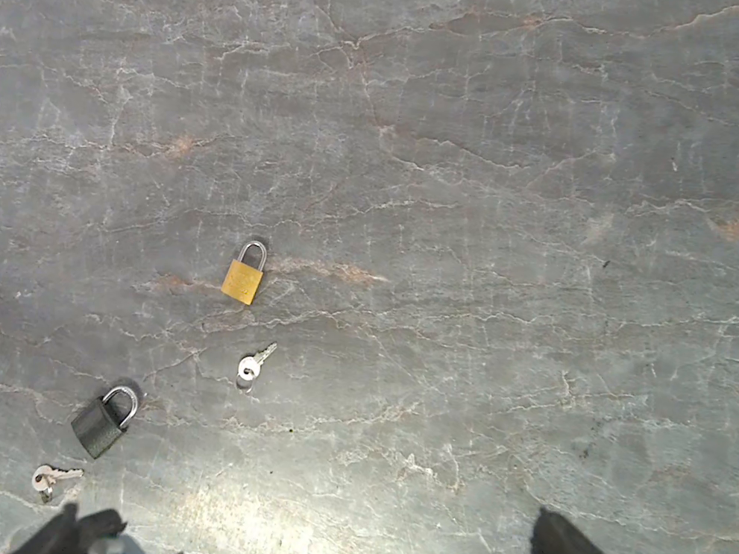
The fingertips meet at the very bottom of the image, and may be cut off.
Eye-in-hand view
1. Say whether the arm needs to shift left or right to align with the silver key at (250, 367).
left
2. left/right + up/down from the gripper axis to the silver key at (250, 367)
left: 3.7 centimeters, down: 14.1 centimeters
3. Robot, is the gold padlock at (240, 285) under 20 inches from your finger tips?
yes
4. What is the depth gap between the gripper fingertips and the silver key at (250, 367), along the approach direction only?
22.7 centimeters
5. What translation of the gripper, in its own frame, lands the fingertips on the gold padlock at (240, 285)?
left: 4.3 centimeters, down: 9.3 centimeters, forward: 25.2 centimeters
